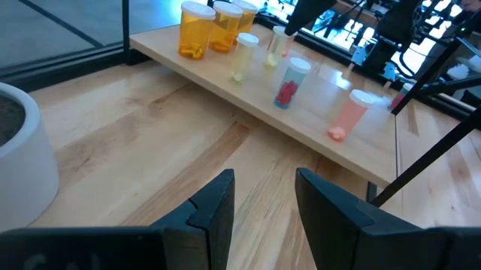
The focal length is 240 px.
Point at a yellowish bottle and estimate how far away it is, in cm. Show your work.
Pixel: (248, 40)
Opposite edges: (240, 82), (248, 33)
Span in the image = sqrt((248 - 240)**2 + (82 - 33)**2) = 50 px
Actual span ~ 6.3 cm
Depth = focal length * actual span / span in the image = 240 * 6.3 / 50 = 30.2 cm
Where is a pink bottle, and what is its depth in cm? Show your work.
Pixel: (359, 102)
Opposite edges: (330, 137), (365, 92)
Span in the image = sqrt((365 - 330)**2 + (137 - 92)**2) = 57 px
Actual span ~ 6.4 cm
Depth = focal length * actual span / span in the image = 240 * 6.4 / 57 = 26.9 cm
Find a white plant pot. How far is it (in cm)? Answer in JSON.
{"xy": [28, 171], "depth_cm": 15.6}
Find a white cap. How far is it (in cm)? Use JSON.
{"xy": [206, 13], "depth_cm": 30.9}
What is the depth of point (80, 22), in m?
2.22
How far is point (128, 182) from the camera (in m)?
0.23
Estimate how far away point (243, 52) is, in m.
0.30
